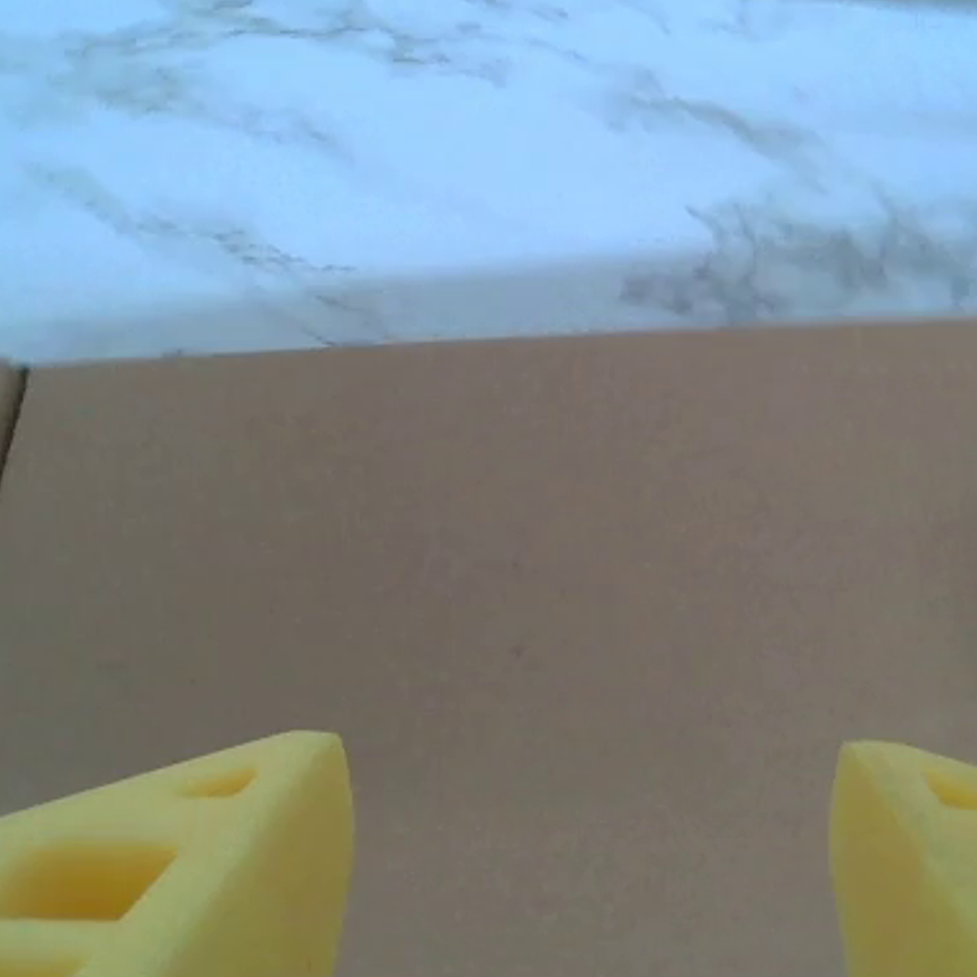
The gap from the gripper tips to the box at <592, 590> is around 12 centimetres.
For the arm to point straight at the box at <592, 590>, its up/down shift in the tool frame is 5 centimetres down.
